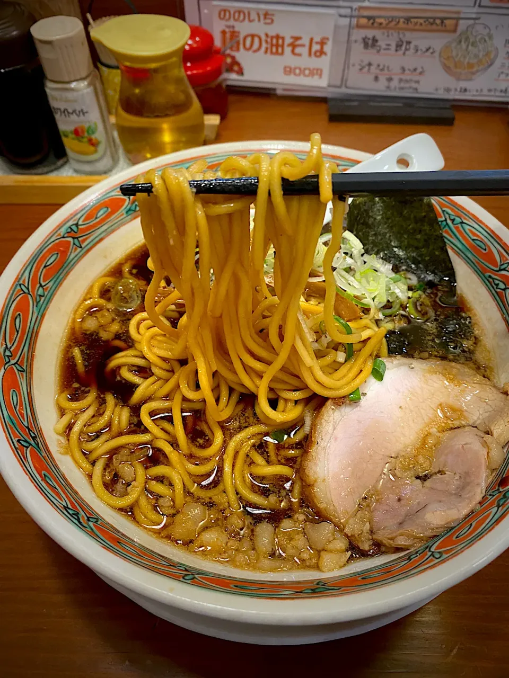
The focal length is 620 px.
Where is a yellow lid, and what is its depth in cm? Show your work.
Pixel: (142, 37)
Edge pixels: (91, 38), (189, 36)
Span in the image = sqrt((189 - 91)^2 + (38 - 36)^2) = 98 px
True span ≈ 6.2 cm
Distance = focal length * true span / span in the image = 620 * 6.2 / 98 = 39.2 cm
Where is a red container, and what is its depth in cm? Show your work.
Pixel: (205, 71)
Edge pixels: (194, 26), (221, 119)
Span in the image = sqrt((221 - 194)^2 + (119 - 26)^2) = 97 px
True span ≈ 7.4 cm
Distance = focal length * true span / span in the image = 620 * 7.4 / 97 = 47.3 cm
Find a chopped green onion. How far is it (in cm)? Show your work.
Pixel: (348, 332)
Edge pixels: (338, 315), (351, 357)
Span in the image = sqrt((351 - 338)^2 + (357 - 315)^2) = 44 px
True span ≈ 2.4 cm
Distance = focal length * true span / span in the image = 620 * 2.4 / 44 = 33.8 cm
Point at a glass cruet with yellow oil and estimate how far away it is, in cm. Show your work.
Pixel: (152, 85)
Edge pixels: (136, 14), (167, 152)
Span in the image = sqrt((167 - 136)^2 + (152 - 14)^2) = 141 px
True span ≈ 9.7 cm
Distance = focal length * true span / span in the image = 620 * 9.7 / 141 = 42.7 cm
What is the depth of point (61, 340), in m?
0.36
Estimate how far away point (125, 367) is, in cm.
35.3
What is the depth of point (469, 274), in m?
0.38
